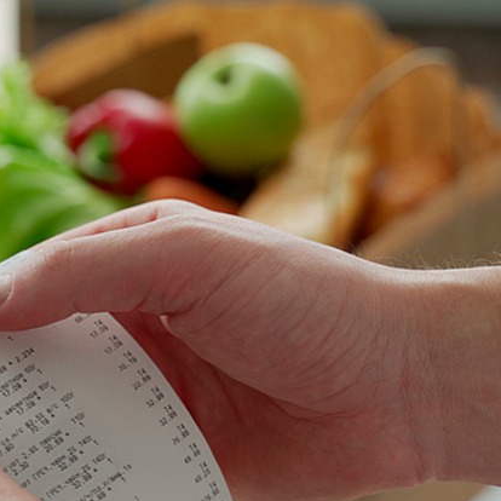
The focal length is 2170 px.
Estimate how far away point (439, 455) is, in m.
0.845
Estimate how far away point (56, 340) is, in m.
0.783
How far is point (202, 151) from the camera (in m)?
1.322
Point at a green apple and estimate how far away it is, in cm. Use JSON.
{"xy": [240, 108], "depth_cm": 131.1}
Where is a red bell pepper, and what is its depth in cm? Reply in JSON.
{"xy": [128, 142], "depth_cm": 128.9}
